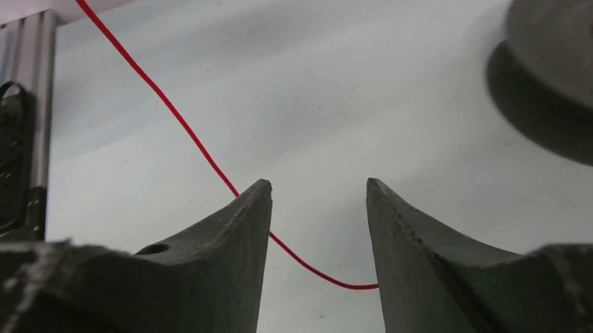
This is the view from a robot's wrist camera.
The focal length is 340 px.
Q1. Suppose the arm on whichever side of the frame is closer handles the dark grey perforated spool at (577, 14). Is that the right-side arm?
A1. yes

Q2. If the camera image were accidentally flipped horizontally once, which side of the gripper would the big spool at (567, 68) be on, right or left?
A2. left

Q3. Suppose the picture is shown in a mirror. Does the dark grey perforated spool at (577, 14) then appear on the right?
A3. no

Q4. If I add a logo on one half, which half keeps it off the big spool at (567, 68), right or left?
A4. left

